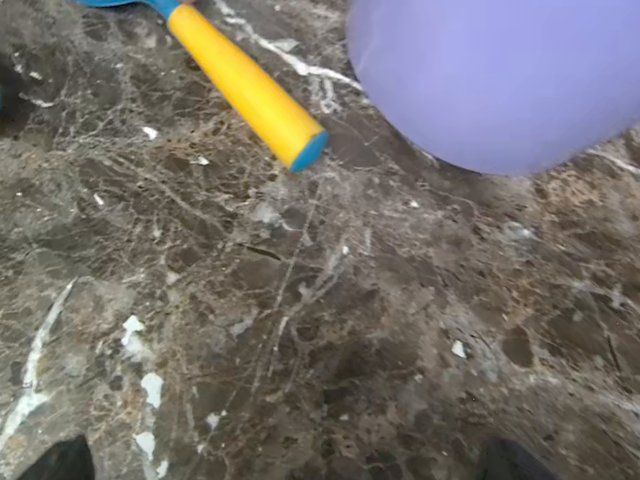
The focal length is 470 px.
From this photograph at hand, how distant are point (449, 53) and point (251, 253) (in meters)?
0.118

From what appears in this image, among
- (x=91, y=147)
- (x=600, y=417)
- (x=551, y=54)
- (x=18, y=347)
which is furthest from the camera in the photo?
(x=600, y=417)

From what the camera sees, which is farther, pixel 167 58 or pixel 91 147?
pixel 167 58

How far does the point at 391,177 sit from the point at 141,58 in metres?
0.145

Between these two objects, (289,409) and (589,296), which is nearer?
(289,409)

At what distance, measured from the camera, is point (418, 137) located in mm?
243

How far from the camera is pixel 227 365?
0.206m

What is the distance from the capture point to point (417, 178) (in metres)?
0.252

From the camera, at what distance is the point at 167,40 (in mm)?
242

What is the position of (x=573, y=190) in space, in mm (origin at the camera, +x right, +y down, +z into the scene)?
(138, -27, 271)

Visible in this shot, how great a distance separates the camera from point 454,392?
22.5 centimetres

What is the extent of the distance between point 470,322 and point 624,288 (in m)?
0.090

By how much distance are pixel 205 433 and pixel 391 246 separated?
0.381ft

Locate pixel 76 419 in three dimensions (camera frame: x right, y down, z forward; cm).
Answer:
(-9.8, 6.6, 18.7)

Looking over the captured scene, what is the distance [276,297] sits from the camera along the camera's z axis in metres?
0.218

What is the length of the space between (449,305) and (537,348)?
45 mm

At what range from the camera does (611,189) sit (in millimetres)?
276

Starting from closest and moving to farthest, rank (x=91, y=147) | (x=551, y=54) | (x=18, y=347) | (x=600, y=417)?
(x=551, y=54) → (x=18, y=347) → (x=91, y=147) → (x=600, y=417)

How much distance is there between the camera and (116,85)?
0.229 metres

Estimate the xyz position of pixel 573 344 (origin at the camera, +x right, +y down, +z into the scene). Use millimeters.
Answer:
(121, 45, 245)

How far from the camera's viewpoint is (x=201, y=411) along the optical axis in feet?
0.652
